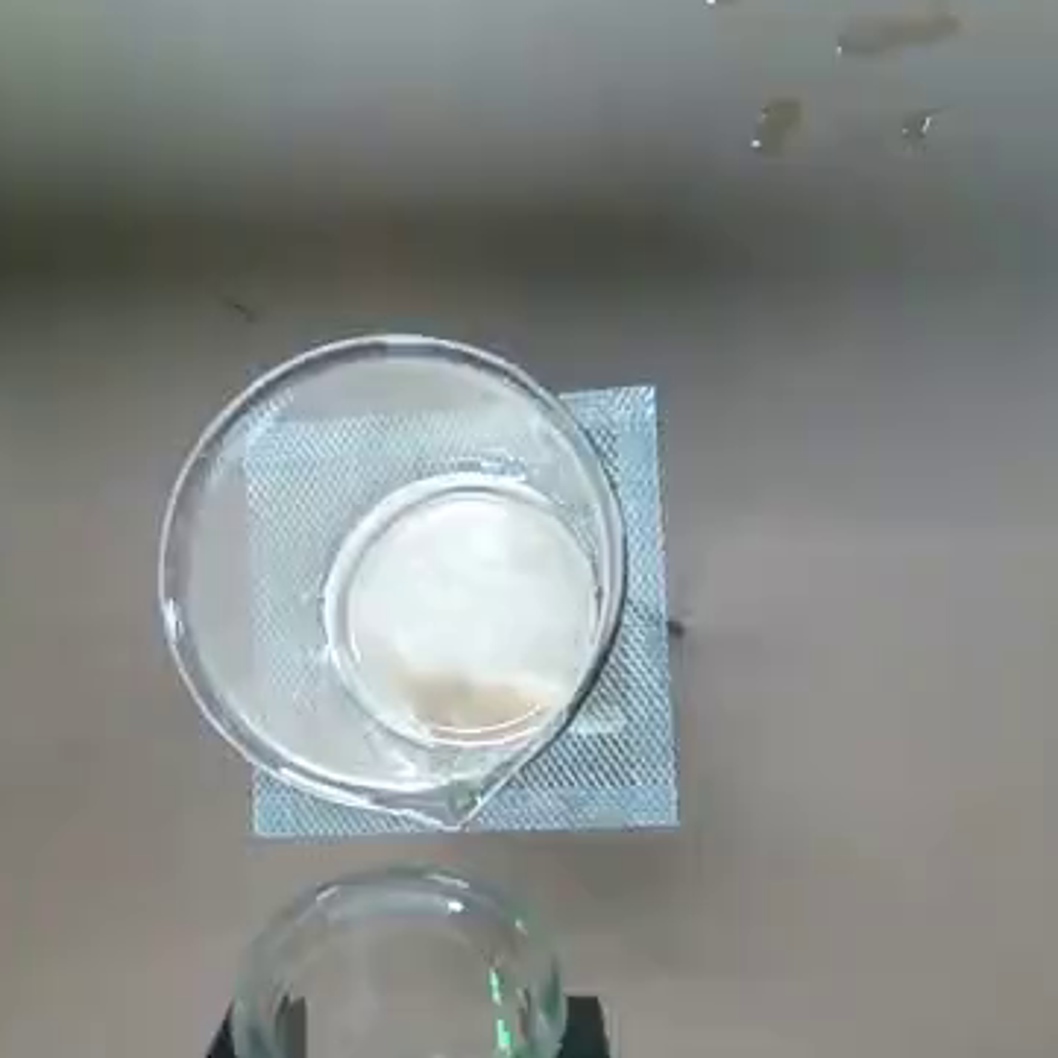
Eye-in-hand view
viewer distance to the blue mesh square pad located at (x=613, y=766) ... 327 millimetres
